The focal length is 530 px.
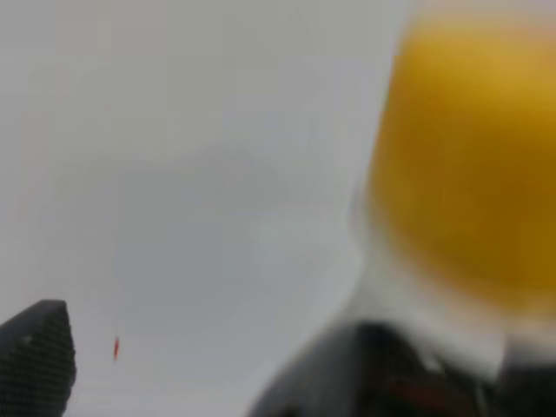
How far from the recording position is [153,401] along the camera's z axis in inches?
10.75

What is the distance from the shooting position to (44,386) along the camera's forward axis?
105mm

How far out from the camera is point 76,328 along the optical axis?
0.949 feet

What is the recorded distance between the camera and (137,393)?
0.27 m

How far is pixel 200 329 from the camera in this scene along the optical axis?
0.29m

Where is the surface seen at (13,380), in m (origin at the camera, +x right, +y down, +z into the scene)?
(-0.046, 0.030, 0.093)

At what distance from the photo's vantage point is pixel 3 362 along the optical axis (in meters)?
0.09

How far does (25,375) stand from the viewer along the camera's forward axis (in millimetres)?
97

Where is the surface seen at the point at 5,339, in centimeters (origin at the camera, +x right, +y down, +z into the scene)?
(-4.9, 2.3, 9.6)

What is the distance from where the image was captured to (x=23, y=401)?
97mm

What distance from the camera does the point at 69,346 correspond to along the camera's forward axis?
0.12m
